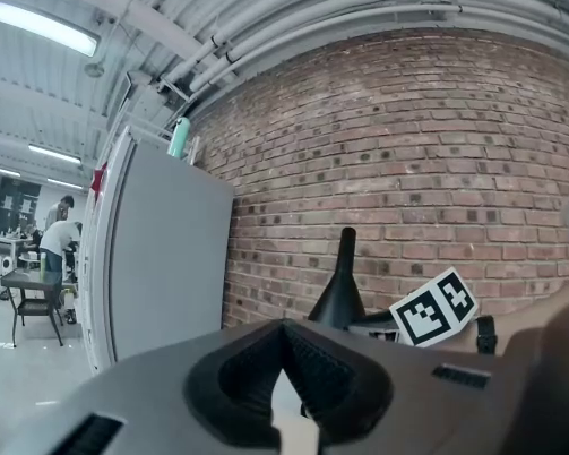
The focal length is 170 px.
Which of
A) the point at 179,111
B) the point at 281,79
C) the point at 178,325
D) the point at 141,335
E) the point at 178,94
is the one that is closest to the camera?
the point at 141,335

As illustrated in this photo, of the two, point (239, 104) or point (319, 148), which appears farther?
point (239, 104)

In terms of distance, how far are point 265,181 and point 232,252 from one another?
1.331 feet

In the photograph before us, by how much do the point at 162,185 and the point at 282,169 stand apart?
0.524m

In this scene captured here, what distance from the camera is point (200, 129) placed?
1.369 meters

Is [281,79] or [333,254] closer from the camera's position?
[333,254]

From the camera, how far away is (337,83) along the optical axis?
74.1 centimetres

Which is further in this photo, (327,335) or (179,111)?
(179,111)

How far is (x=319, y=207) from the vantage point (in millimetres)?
676

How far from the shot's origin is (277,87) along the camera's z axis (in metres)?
0.960

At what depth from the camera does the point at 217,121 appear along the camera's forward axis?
1.238 metres

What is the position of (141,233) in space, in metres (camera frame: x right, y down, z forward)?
(-0.467, 0.014, 0.461)

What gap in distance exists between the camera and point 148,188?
0.483 m

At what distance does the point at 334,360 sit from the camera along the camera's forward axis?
60 mm

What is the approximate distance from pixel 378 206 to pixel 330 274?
0.984 ft

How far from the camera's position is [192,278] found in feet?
2.034

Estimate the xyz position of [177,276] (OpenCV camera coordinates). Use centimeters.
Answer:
(-40.5, 18.2, 56.1)

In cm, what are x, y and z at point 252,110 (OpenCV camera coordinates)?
(-21.0, -79.7, 103.0)

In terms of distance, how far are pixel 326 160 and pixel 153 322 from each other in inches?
36.31

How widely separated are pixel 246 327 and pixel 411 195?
25.57 inches

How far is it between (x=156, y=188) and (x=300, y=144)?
0.644 meters

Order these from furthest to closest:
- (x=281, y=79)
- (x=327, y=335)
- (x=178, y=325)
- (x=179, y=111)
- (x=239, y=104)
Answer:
(x=179, y=111) → (x=239, y=104) → (x=281, y=79) → (x=178, y=325) → (x=327, y=335)

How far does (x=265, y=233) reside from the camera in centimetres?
78.2
